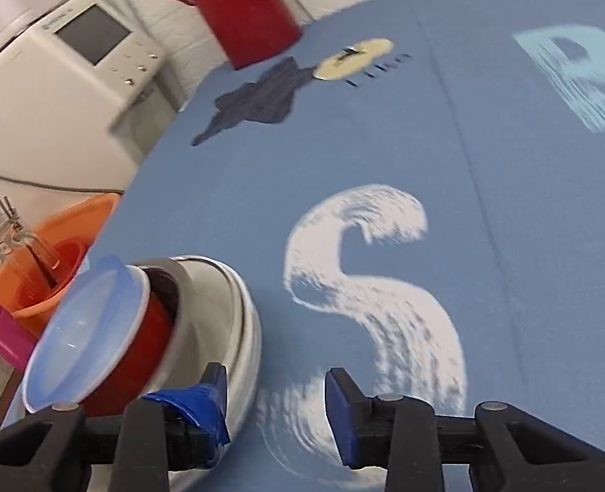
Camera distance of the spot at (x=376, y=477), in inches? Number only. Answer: 7.7
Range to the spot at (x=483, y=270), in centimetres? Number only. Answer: 25.1
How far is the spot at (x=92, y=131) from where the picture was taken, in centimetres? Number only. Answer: 74.5
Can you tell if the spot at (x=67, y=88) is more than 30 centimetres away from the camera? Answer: yes
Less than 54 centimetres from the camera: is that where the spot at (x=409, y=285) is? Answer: yes
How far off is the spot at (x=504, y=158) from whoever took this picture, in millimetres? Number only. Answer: 307
